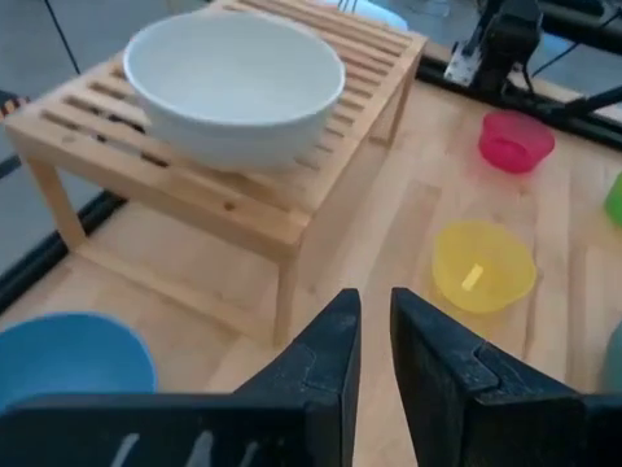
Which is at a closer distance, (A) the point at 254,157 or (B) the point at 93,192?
(A) the point at 254,157

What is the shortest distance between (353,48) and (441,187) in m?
0.23

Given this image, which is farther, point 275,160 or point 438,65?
point 438,65

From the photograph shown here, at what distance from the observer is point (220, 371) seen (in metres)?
0.40

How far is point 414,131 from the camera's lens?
686 mm

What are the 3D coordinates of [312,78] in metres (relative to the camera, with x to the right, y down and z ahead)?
(0.002, -0.122, 0.333)

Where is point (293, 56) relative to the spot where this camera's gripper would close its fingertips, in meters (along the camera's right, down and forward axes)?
(-0.031, -0.164, 0.234)

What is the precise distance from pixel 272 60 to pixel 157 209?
153mm

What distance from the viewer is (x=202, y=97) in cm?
34.3

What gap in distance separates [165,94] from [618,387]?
0.48 metres

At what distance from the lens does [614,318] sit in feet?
1.58

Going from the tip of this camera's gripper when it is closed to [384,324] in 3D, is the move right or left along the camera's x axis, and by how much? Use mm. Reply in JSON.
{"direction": "right", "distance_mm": 61}

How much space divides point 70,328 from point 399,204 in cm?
40.3

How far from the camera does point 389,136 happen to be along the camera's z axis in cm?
64.4

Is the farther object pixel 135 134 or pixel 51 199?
pixel 51 199

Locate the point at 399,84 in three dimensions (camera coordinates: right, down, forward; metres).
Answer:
(0.099, -0.164, 0.459)

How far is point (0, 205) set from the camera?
62.89 inches

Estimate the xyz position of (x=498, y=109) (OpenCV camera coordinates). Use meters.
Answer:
(0.352, -0.233, 0.765)

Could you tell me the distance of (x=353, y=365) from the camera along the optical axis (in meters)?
0.07

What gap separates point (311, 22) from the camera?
0.52 metres

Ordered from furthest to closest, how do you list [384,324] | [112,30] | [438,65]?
1. [112,30]
2. [438,65]
3. [384,324]

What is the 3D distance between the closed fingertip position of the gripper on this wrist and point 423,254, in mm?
425

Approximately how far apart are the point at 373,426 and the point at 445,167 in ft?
1.33

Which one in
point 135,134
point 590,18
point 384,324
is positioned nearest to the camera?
point 135,134

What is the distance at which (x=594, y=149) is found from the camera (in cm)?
71.5

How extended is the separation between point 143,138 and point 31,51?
8.338 ft

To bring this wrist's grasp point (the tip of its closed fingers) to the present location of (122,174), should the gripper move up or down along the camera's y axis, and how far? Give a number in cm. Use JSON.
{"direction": "up", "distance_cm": 6.3}
